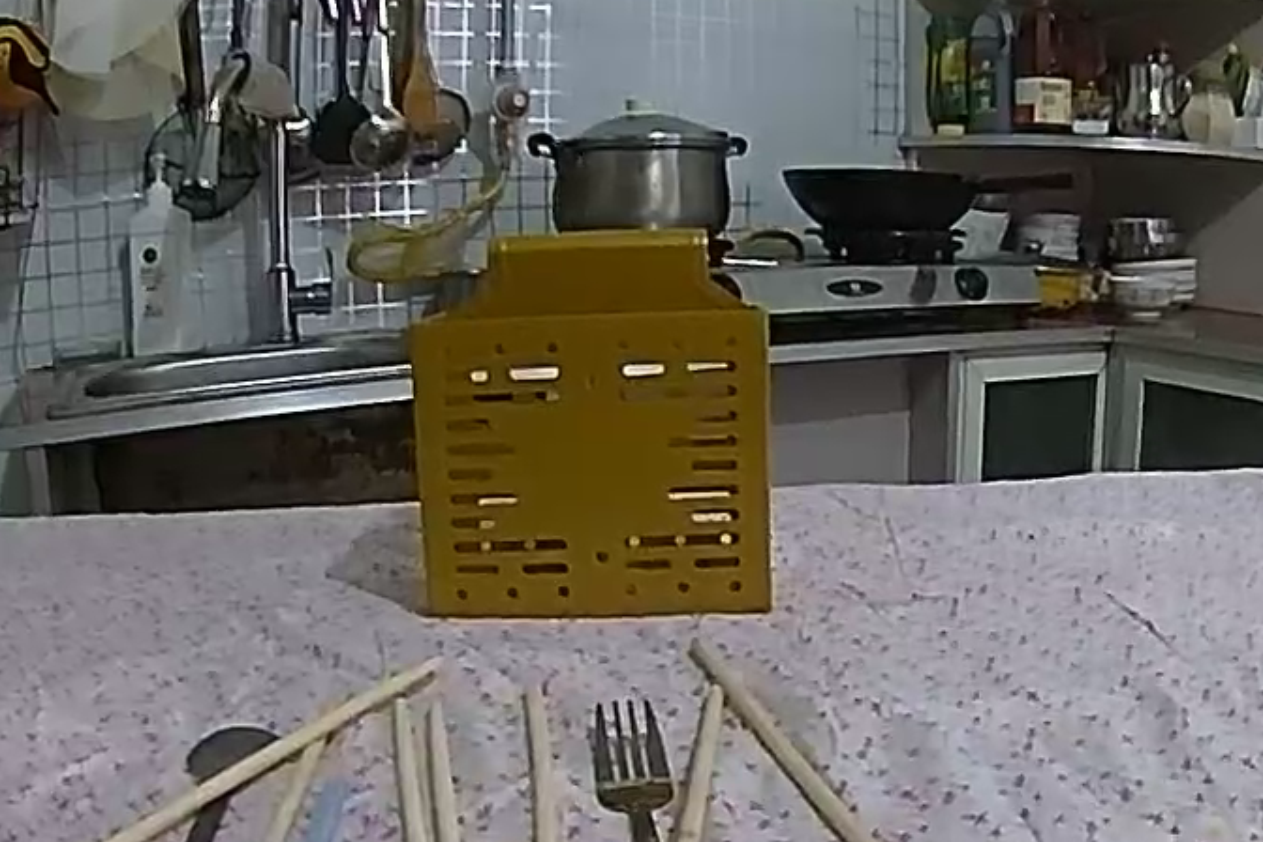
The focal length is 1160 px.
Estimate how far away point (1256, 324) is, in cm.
191.8
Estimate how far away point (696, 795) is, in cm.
32.9
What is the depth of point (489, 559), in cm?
48.3
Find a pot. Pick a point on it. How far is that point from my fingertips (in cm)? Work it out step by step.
Where the fingertips would meet: pixel (814, 833), depth ≈ 12.9 cm
Pot: pixel (639, 166), depth ≈ 145.4 cm
Forward = object depth - fingertip depth = 145.4 - 12.9 = 132.5 cm
Right of the fingertips ≈ -21.6 cm
Down from the fingertips ≈ -49.0 cm
Straight-line distance = √(forward² + right² + down²) = √(132.5² + (-21.6)² + (-49.0)²) = 142.9 cm
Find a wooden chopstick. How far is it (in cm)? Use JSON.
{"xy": [713, 718], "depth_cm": 38.7}
